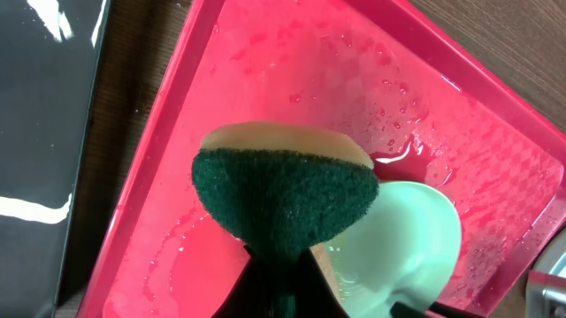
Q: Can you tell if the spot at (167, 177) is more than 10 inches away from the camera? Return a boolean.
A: false
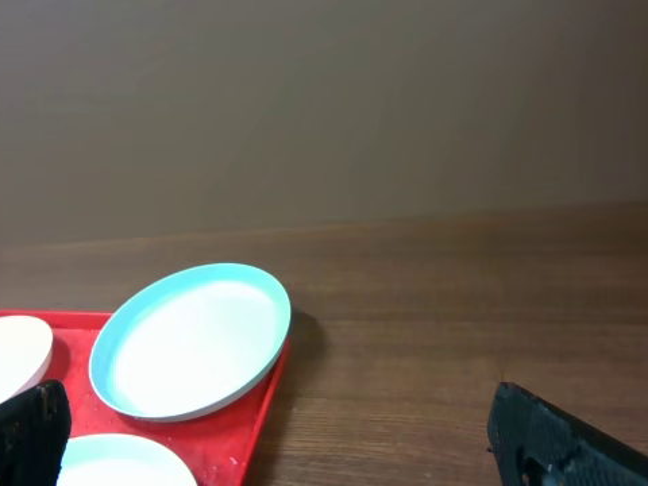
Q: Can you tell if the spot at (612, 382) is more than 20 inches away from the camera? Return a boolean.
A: false
